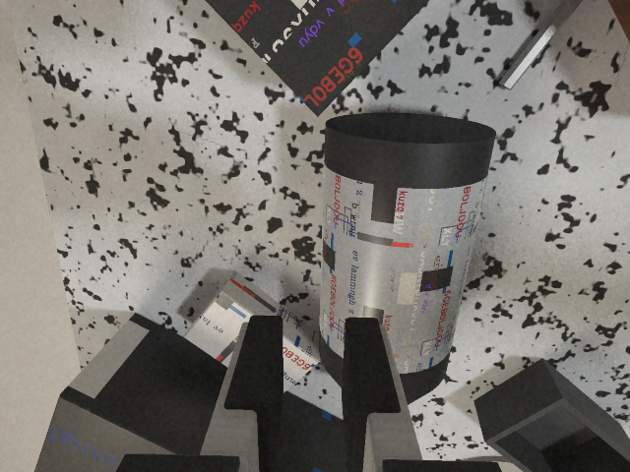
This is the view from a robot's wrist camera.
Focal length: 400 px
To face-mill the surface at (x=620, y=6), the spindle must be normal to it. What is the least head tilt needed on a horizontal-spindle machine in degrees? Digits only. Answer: 0
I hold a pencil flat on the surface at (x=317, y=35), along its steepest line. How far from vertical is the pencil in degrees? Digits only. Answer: 90
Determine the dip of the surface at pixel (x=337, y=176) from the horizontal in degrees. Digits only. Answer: 52
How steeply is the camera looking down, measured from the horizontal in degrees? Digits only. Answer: 63
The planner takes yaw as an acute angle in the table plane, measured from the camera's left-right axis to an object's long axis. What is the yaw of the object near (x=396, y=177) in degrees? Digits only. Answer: 89
